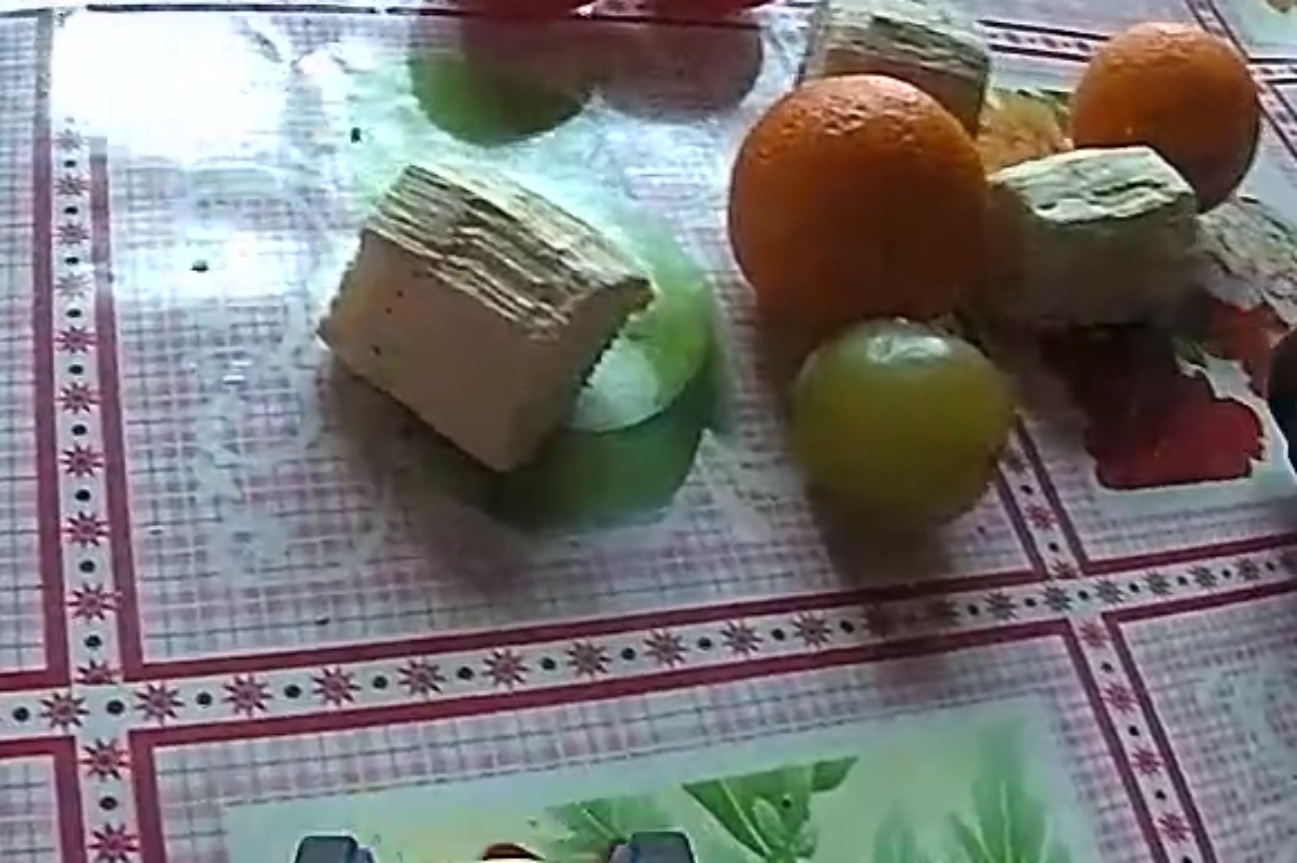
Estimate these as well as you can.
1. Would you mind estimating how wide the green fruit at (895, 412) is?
Probably around 2.7cm.
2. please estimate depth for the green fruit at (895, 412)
It's about 15.9cm away.
